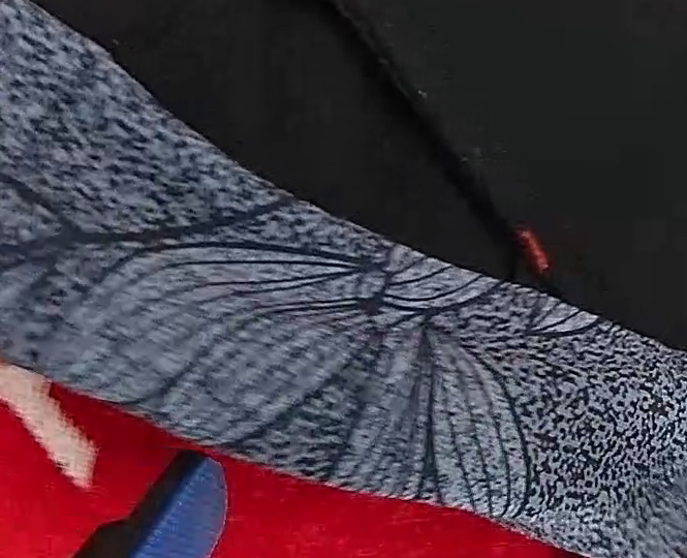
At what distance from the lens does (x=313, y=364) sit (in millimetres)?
110

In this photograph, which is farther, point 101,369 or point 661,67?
point 661,67

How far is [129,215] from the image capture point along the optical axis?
0.341 ft

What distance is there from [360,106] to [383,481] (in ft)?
0.22

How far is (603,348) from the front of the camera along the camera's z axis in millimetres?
122

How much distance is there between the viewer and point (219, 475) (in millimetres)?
108

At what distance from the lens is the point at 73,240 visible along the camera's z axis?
10.3cm

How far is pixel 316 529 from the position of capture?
0.13 m

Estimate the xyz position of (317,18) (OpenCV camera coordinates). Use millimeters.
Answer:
(-6, -45, 105)

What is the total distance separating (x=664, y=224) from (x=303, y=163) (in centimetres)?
8.1

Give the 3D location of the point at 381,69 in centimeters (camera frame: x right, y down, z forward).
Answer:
(0.6, -3.7, 10.9)

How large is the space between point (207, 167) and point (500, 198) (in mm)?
53

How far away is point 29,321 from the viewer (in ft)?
0.34

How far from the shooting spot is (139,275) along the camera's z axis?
10.5cm

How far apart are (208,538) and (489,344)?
63 millimetres
